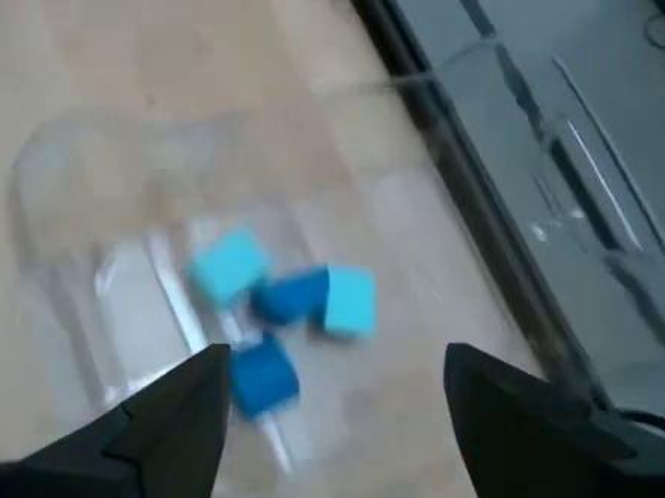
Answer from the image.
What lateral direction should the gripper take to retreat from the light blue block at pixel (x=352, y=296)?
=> left
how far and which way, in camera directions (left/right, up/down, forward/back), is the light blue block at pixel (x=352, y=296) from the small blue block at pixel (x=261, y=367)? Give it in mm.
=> 48 mm to the right, then 34 mm up, then 24 mm forward
